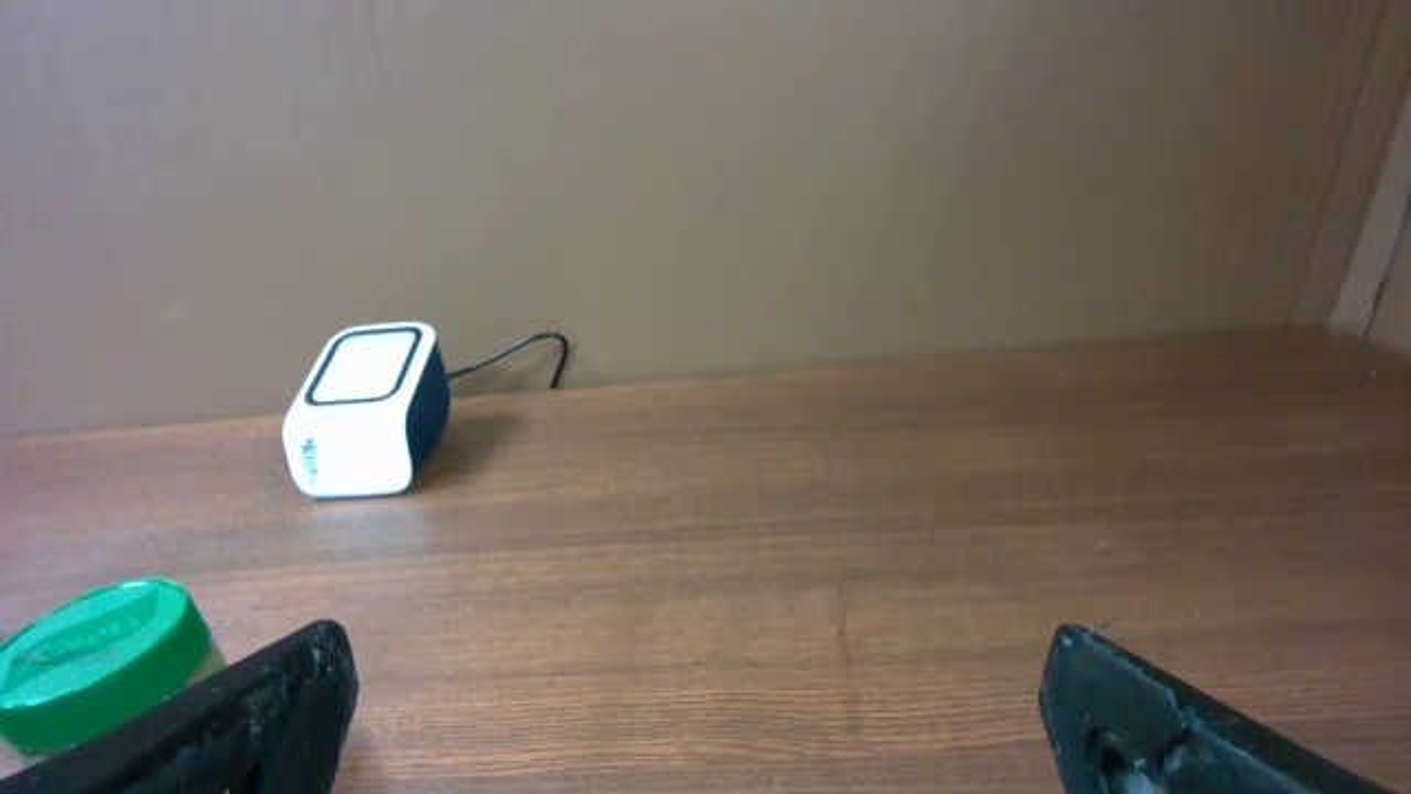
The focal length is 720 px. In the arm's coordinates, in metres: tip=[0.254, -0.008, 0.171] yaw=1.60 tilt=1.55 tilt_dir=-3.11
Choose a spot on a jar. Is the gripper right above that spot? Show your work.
Jar: at (115, 651)
Spot straight below the gripper: below the picture
Gap right in the picture ≈ -0.221 m
Gap up in the picture ≈ 0.117 m
Picture right, in the arm's axes = (cos(yaw), sin(yaw)) = (cos(1.60), sin(1.60)) = (-0.029, 1.000)
Picture up, in the arm's axes = (-sin(yaw), cos(yaw)) = (-1.000, -0.029)
Move = gap right · picture right + gap up · picture up = -0.221 · (-0.029, 1.000) + 0.117 · (-1.000, -0.029) = (-0.111, -0.224) m
Target = tip + move = (0.254, -0.008) + (-0.111, -0.224) = (0.143, -0.232) m
Distance to move = √((-0.111)² + (-0.224)²) = 0.250 m
Lined up (within 0.02 m)? 0.250 ≥ 0.02, so no
